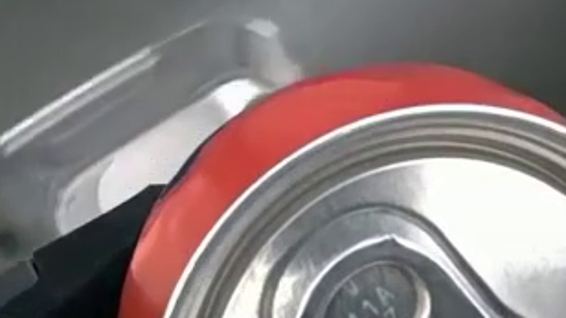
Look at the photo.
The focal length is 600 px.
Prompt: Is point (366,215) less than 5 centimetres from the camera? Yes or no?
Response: No

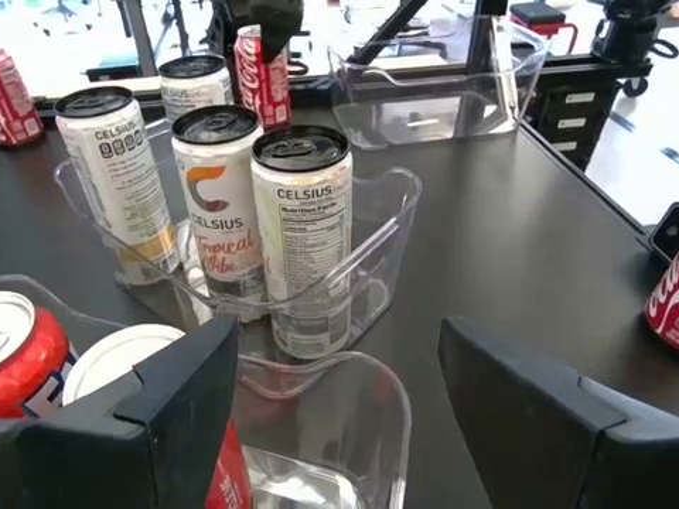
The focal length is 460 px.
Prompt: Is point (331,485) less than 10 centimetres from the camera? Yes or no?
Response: No

